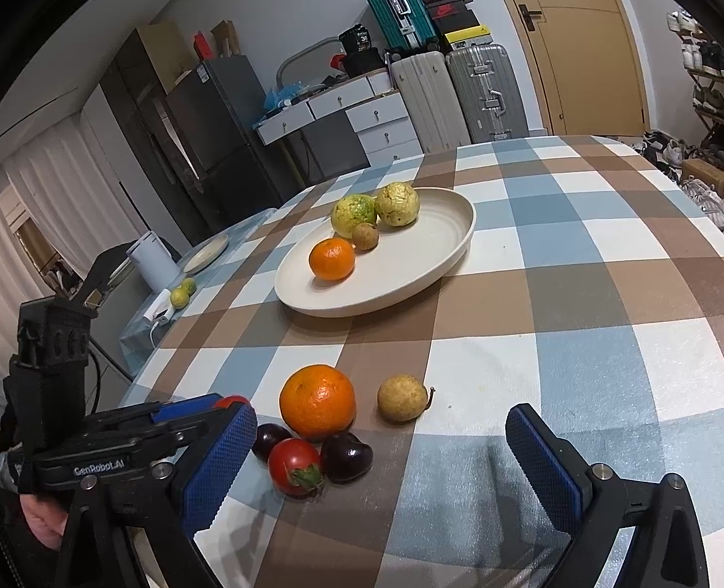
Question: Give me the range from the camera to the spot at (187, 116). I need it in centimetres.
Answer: Around 177.8 cm.

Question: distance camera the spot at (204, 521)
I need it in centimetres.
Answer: It's 5.9 cm away.

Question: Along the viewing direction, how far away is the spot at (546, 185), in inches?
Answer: About 11.4 in from the camera.

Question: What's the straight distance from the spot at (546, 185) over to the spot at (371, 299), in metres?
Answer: It comes to 0.258 m.

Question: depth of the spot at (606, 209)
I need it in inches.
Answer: 8.5 in, roughly.

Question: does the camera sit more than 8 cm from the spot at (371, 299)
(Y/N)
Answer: Y

